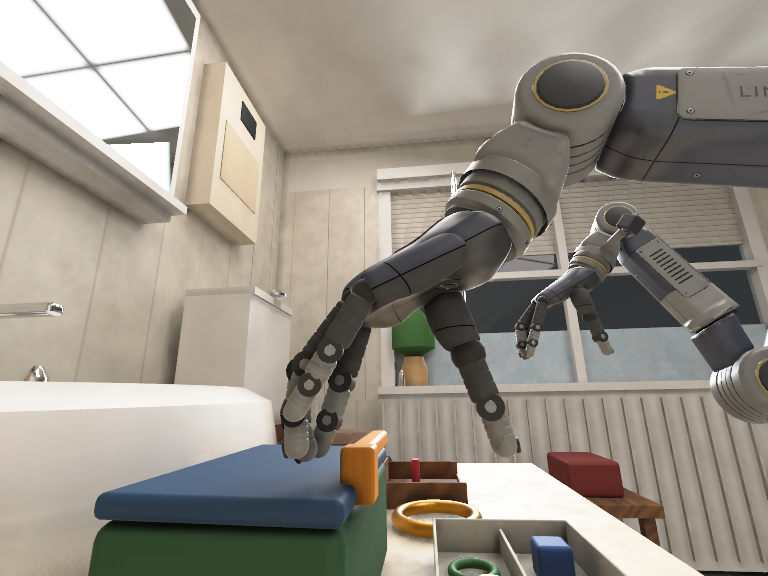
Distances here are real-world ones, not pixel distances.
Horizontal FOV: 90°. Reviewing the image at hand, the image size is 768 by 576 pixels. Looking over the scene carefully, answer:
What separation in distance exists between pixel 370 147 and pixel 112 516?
9.120 feet

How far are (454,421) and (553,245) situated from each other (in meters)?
1.279

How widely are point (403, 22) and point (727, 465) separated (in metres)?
2.645

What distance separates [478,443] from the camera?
6.489ft

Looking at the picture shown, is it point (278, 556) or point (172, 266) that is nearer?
point (278, 556)

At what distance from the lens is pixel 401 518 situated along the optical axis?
1.461 ft

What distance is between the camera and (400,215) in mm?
2600

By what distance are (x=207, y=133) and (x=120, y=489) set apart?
1768 millimetres

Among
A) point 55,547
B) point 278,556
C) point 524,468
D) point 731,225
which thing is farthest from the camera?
point 731,225

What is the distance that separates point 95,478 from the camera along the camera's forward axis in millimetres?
296

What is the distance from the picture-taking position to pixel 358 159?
2.726m

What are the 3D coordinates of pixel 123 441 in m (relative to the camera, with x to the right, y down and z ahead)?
(-0.220, 0.130, 0.322)

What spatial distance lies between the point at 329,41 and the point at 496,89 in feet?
3.269

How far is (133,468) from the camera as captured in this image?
1.059ft

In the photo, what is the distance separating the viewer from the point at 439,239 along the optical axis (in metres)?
0.215

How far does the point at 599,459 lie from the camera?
5.037 ft

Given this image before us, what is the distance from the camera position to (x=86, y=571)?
0.300 m

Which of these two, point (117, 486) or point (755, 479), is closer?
point (117, 486)

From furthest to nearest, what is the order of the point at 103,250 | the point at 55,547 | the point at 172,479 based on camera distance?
1. the point at 103,250
2. the point at 55,547
3. the point at 172,479

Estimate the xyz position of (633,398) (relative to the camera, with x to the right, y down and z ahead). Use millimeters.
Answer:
(1283, 568, 1957)

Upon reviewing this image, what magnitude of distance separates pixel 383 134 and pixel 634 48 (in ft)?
4.821

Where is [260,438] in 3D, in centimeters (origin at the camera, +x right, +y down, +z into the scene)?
(-17.1, 20.8, 52.7)

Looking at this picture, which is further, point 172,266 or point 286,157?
point 286,157
